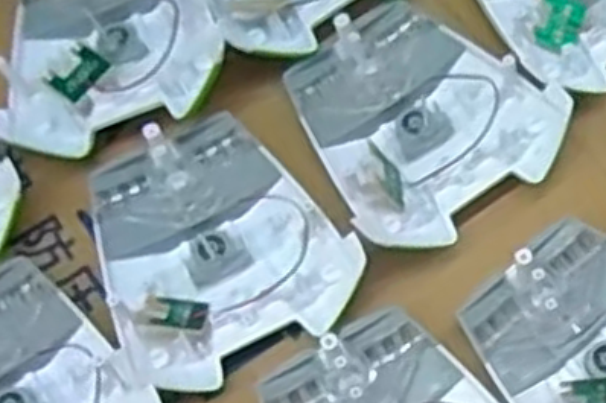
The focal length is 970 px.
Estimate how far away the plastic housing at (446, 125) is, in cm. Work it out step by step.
Edge pixels: (337, 16), (470, 204)
Actual size ≈ 9.8 cm
Apparent size = √((470 − 337)² + (204 − 16)²) = 230 px
Distance from the camera = focal length × actual size ÷ apparent size = 970 × 9.8 ÷ 230 = 41.3 cm
